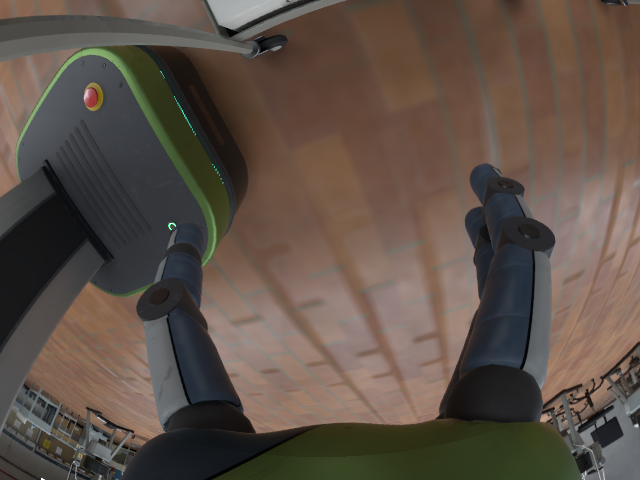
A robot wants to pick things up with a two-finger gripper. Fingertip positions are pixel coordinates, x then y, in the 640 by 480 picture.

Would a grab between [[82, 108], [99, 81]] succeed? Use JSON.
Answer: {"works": true}

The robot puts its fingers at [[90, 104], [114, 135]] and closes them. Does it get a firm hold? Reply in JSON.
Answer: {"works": false, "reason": "finger_hits_object"}

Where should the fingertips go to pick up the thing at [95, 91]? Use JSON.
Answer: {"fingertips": [[91, 79], [95, 114]]}

